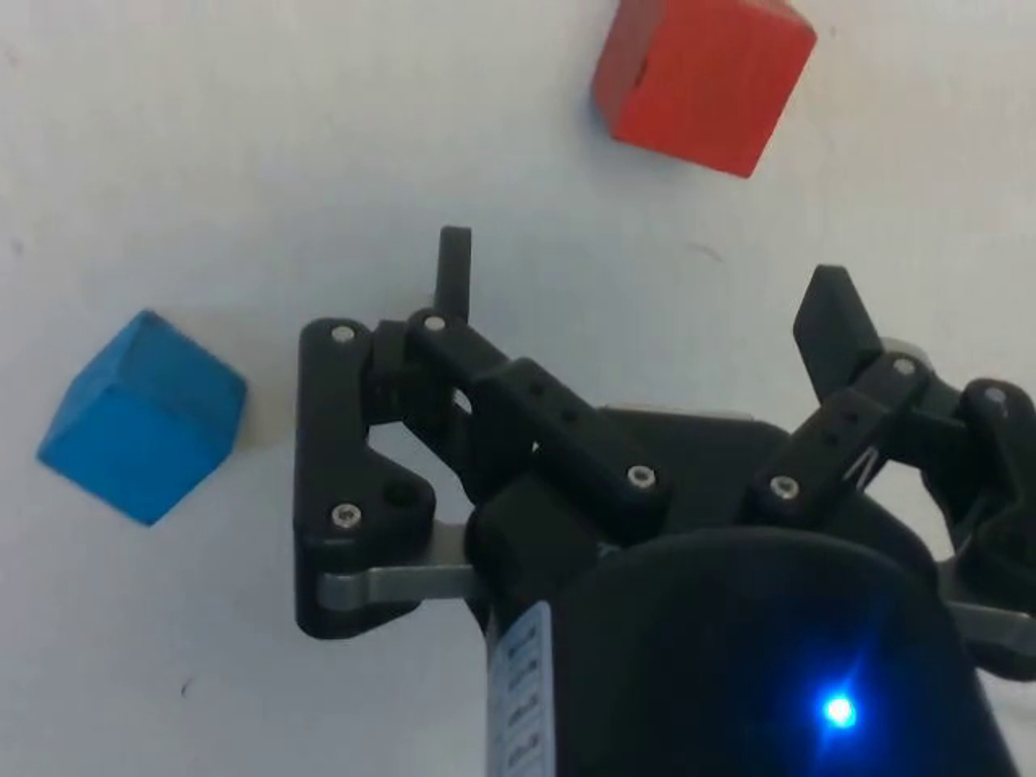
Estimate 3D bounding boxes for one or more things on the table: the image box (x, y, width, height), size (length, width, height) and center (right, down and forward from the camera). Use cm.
- blue cube: [39, 311, 207, 213], [5.2, 5.1, 5.2], [-14.2, 0.9, 37.9] cm

